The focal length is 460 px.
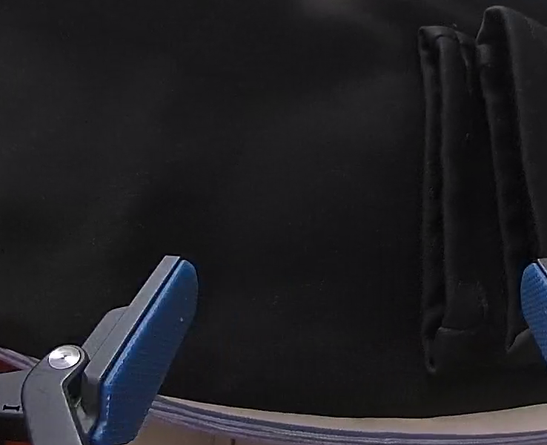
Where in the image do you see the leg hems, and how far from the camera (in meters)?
(473,166), 0.133 meters

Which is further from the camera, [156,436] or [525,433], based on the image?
[156,436]

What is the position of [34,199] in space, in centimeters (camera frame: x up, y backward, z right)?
(0.3, -12.0, -6.9)

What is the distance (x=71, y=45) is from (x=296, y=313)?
11.3cm

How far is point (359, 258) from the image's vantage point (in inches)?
4.99

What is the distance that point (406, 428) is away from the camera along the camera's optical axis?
12.2 cm

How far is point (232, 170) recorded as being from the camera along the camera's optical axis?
127 millimetres

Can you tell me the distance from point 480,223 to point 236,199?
0.233 ft

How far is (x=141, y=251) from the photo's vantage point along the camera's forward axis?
0.12 m

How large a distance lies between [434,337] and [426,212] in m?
0.04

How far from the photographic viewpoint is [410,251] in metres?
0.13

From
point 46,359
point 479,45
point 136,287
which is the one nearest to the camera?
point 46,359

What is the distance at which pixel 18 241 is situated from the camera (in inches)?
4.56

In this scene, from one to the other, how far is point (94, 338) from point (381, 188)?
0.09m

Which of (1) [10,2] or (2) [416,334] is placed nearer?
(2) [416,334]

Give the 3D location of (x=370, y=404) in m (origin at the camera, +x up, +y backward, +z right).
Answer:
(-0.051, -0.119, 0.024)

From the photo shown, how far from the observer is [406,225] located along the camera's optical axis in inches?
5.15

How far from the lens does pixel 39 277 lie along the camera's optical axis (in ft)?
0.38
